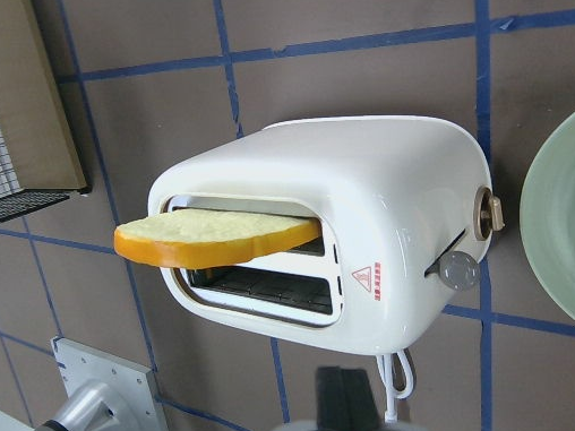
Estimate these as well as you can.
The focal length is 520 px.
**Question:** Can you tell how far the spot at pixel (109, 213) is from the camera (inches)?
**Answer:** Approximately 28.5 in

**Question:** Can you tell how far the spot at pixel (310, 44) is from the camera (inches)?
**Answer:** Approximately 18.0 in

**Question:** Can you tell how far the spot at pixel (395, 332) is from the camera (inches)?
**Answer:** Approximately 12.2 in

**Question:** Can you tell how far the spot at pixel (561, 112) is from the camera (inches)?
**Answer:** Approximately 14.3 in

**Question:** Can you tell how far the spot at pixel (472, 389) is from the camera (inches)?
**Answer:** Approximately 19.2 in

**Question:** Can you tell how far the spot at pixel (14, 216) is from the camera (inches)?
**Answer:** Approximately 26.5 in

